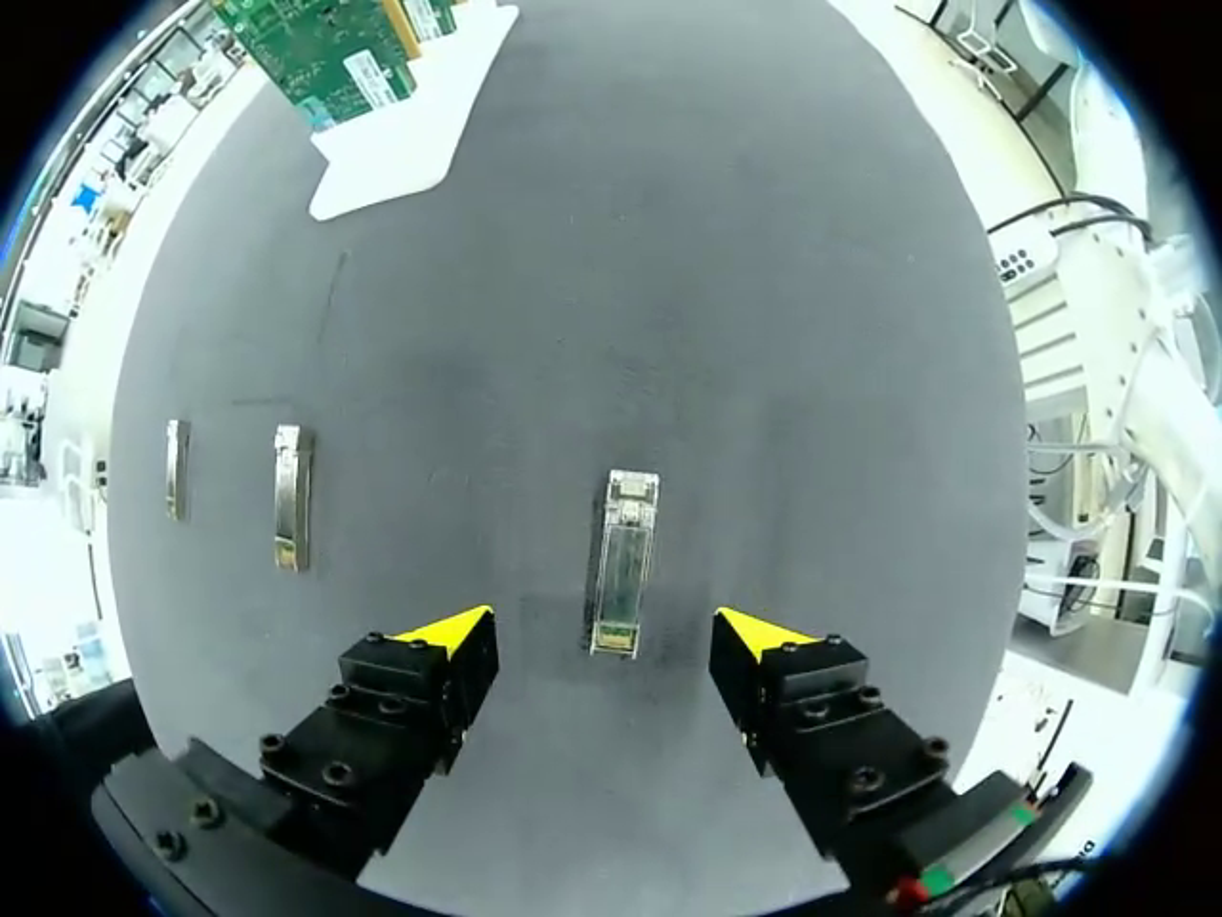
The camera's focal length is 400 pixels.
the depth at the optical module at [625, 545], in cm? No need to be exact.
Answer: About 12 cm.
